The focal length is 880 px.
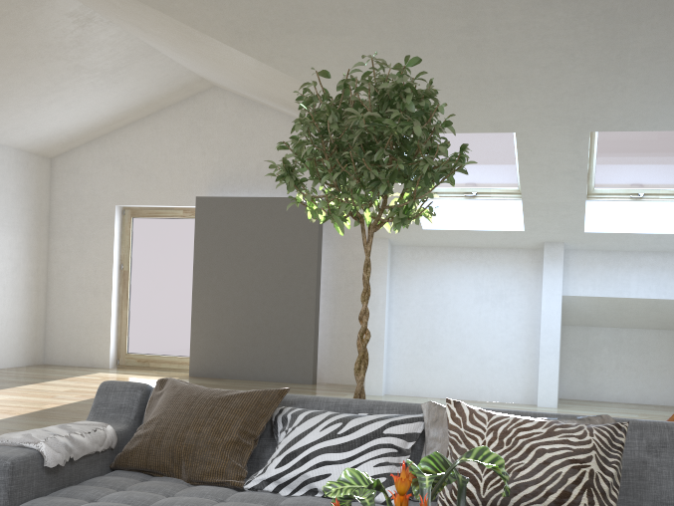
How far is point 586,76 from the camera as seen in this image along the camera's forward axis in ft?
21.8

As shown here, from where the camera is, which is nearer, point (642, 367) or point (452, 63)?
point (452, 63)

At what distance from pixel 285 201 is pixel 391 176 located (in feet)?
24.6

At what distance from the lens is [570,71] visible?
21.7 feet

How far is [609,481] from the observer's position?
98.7 inches

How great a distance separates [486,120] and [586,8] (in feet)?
4.97

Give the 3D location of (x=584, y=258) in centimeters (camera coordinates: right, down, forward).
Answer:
(260, 6, 928)

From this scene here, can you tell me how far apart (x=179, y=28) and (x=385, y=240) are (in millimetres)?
3525

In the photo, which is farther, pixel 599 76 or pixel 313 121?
pixel 599 76

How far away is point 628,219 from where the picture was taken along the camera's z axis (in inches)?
347

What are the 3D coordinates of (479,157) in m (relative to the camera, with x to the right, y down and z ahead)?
(1.38, -0.91, 8.63)

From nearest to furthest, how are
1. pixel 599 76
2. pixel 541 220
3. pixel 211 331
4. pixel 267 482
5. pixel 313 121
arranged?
pixel 267 482
pixel 313 121
pixel 599 76
pixel 541 220
pixel 211 331

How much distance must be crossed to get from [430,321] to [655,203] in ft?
8.54

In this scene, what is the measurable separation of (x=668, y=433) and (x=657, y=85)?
4.40 meters

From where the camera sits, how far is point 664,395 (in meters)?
9.77

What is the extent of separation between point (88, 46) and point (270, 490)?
7.43 metres

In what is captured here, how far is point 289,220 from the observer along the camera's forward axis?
10.7 meters

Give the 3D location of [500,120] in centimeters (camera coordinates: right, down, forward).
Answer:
(133, -108, 731)

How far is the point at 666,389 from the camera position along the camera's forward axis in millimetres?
9763

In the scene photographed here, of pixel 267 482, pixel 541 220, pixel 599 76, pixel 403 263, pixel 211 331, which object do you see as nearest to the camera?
pixel 267 482

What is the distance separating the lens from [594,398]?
9.96 metres

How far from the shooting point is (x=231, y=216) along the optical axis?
35.8ft

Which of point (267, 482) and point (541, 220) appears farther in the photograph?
point (541, 220)
